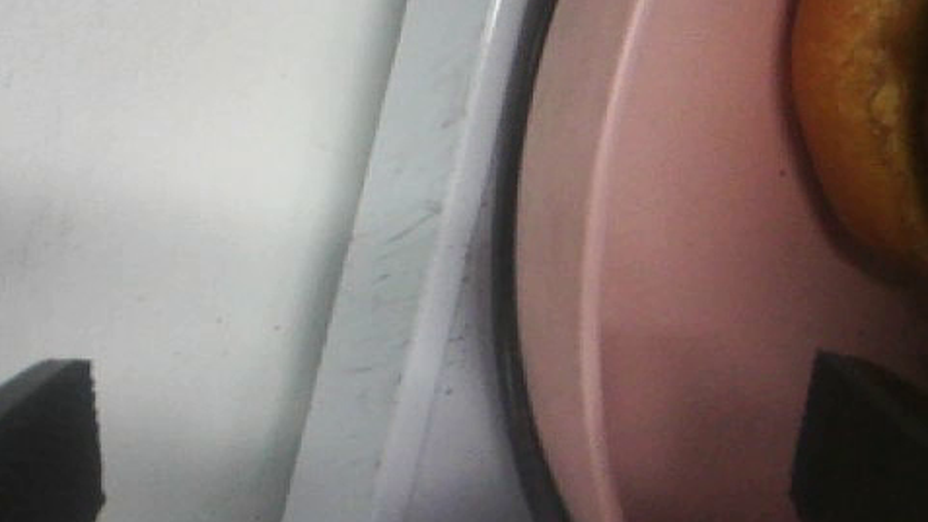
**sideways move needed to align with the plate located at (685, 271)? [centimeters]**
4.9 cm to the right

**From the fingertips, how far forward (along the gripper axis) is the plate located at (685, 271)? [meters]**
0.075 m

